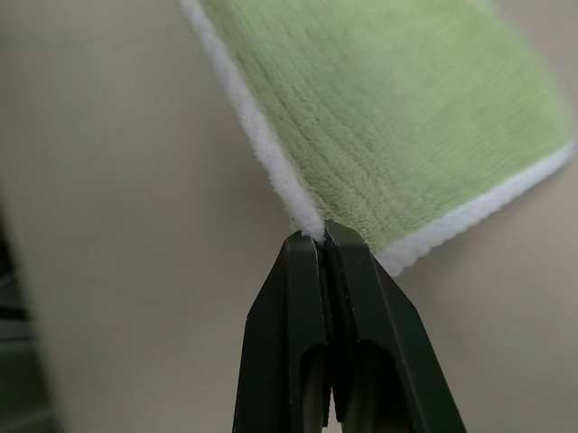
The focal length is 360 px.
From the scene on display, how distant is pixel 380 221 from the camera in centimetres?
11.0

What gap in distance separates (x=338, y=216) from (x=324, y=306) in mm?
43

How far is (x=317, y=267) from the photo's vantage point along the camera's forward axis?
0.071 metres

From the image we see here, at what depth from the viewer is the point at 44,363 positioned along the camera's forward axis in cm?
14.6

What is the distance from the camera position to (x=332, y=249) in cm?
7.6

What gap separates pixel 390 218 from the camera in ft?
0.368

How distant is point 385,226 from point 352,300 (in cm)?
5.3

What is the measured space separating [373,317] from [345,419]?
21mm

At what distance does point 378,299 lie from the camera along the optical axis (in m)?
0.063

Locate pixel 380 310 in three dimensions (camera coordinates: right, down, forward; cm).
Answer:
(1.7, 1.6, 6.2)

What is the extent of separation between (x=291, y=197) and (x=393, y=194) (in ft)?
0.130

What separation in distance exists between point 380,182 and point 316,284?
6.0 centimetres

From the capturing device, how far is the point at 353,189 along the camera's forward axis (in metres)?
0.111

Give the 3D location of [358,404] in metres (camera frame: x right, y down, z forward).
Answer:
(0.013, 0.033, 0.063)

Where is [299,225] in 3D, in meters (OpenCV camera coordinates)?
(0.004, 0.002, 0.088)

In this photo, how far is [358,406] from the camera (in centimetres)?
6.3

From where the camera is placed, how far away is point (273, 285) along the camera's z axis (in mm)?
69
